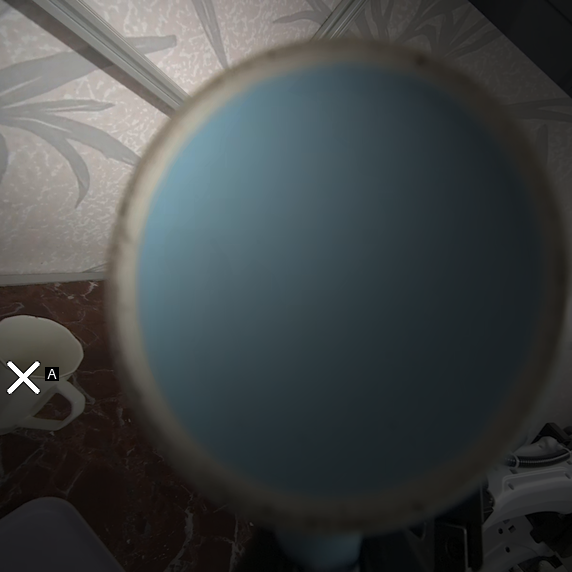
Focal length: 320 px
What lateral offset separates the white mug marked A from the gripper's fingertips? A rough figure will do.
30 cm to the left.
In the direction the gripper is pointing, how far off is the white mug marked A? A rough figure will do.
~19 cm.
